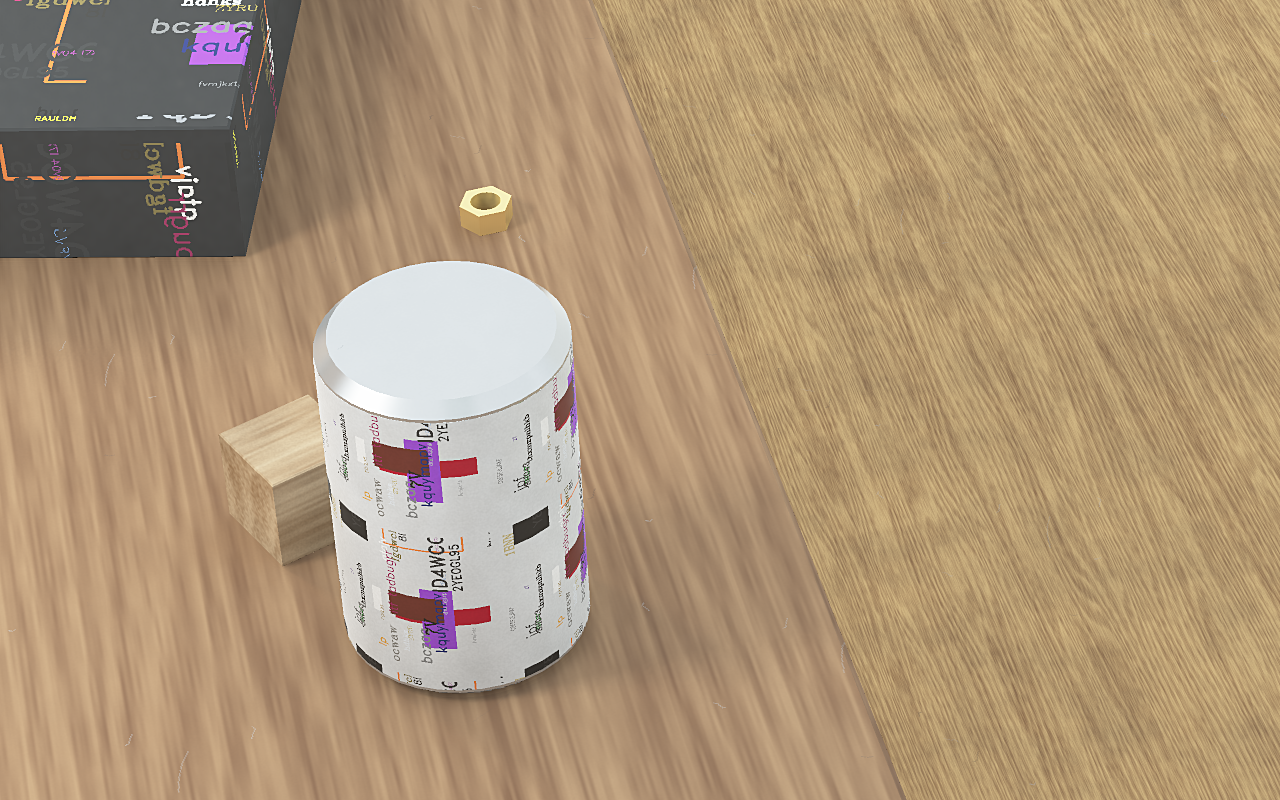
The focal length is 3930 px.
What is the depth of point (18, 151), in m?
1.32
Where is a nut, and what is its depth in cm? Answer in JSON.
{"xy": [486, 210], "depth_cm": 134.2}
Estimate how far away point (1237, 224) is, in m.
2.89
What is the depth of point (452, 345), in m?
1.11
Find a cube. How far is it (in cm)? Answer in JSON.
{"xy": [280, 480], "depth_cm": 119.3}
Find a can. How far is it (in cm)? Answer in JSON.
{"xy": [454, 475], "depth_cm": 110.6}
